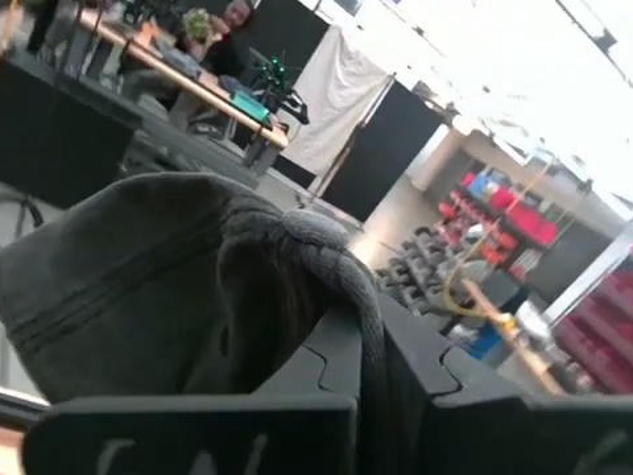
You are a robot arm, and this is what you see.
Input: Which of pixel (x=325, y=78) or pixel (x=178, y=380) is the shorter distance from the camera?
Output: pixel (x=178, y=380)
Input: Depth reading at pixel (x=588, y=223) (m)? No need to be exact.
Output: 4.2
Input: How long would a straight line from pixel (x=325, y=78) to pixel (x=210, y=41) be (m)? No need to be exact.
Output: 1.5
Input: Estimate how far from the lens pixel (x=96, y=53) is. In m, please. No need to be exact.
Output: 2.3
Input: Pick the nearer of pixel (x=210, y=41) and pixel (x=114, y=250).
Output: pixel (x=114, y=250)
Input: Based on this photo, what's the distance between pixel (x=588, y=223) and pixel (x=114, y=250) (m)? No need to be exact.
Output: 4.9
